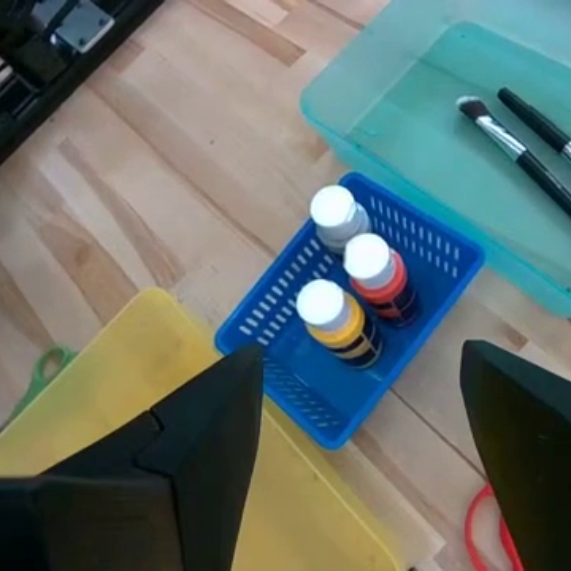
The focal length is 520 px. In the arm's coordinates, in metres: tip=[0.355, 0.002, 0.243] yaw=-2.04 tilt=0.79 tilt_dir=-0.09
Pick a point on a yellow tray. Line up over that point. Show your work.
Yellow tray: pixel (311, 528)
Going straight down, the gripper lands at: (476, 445)
Offset right in the picture: about -0.111 m
Offset up in the picture: about -0.052 m
Picture right, in the arm's axes = (cos(yaw), sin(yaw)) = (cos(-2.04), sin(-2.04)) = (-0.452, -0.892)
Picture up, in the arm's axes = (-sin(yaw), cos(yaw)) = (0.892, -0.452)
Move = offset right * picture right + offset up * picture up = -0.111 * (-0.452, -0.892) + (-0.052) * (0.892, -0.452) = (0.004, 0.123) m
Target = tip + move = (0.355, 0.002) + (0.004, 0.123) = (0.359, 0.125) m
Length of the move = sqrt(0.004^2 + 0.123^2) = 0.123 m
Lined up before moving (within 0.02 m)? 0.123 >= 0.02, so no
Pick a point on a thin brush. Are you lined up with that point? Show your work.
Thin brush: pixel (473, 108)
Going straight down, the gripper lands at: (476, 445)
Offset right in the picture: about 0.023 m
Offset up in the picture: about 0.249 m
Picture right, in the arm's axes = (cos(yaw), sin(yaw)) = (cos(-2.04), sin(-2.04)) = (-0.452, -0.892)
Picture up, in the arm's axes = (-sin(yaw), cos(yaw)) = (0.892, -0.452)
Move = offset right * picture right + offset up * picture up = 0.023 * (-0.452, -0.892) + 0.249 * (0.892, -0.452) = (0.212, -0.133) m
Target = tip + move = (0.355, 0.002) + (0.212, -0.133) = (0.567, -0.131) m
Length of the move = sqrt(0.212^2 + (-0.133)^2) = 0.250 m
Lined up (within 0.02 m)? 0.250 >= 0.02, so no
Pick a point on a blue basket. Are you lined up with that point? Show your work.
Blue basket: pixel (329, 394)
Going straight down, the gripper lands at: (476, 445)
Offset right in the picture: about -0.097 m
Offset up in the picture: about 0.036 m
Picture right, in the arm's axes = (cos(yaw), sin(yaw)) = (cos(-2.04), sin(-2.04)) = (-0.452, -0.892)
Picture up, in the arm's axes = (-sin(yaw), cos(yaw)) = (0.892, -0.452)
Move = offset right * picture right + offset up * picture up = -0.097 * (-0.452, -0.892) + 0.036 * (0.892, -0.452) = (0.076, 0.070) m
Target = tip + move = (0.355, 0.002) + (0.076, 0.070) = (0.431, 0.072) m
Length of the move = sqrt(0.076^2 + 0.070^2) = 0.103 m
Lined up (within 0.02 m)? 0.103 >= 0.02, so no
